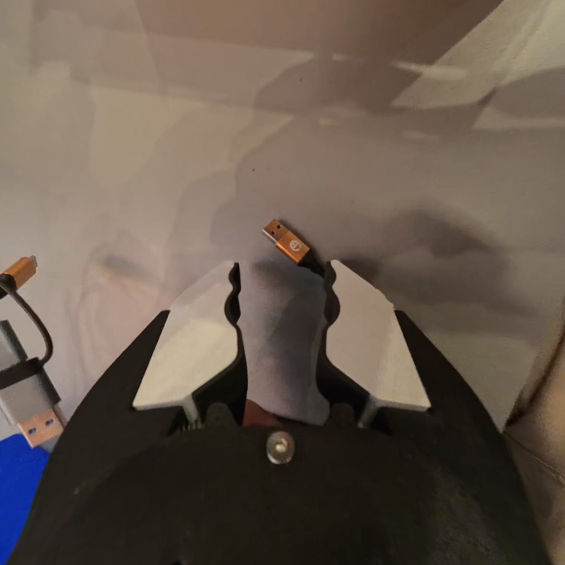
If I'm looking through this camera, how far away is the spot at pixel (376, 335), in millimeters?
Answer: Approximately 80 mm.
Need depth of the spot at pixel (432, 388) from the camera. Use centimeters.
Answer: Approximately 6.4 cm.
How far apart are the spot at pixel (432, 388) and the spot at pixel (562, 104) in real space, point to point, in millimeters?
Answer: Approximately 174 mm.
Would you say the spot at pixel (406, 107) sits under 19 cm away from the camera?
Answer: Yes.
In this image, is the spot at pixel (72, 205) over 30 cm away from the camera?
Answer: No.
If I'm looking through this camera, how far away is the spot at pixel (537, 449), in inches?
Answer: Approximately 6.7 in.
